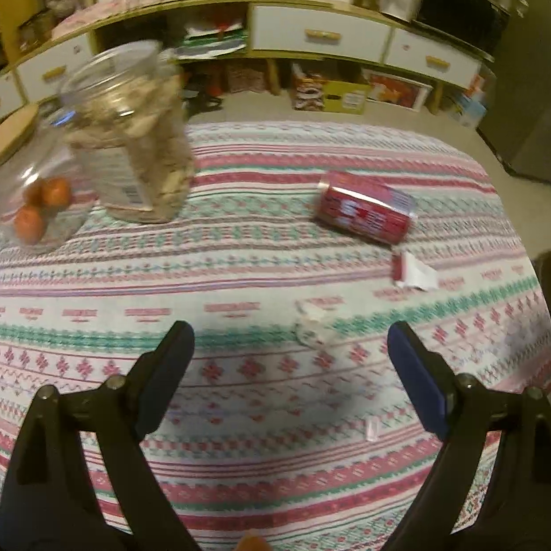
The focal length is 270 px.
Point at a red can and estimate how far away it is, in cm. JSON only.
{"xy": [354, 203], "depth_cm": 21.6}
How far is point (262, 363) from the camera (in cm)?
18.5
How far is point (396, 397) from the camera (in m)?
0.18
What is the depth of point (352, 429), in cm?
16.8
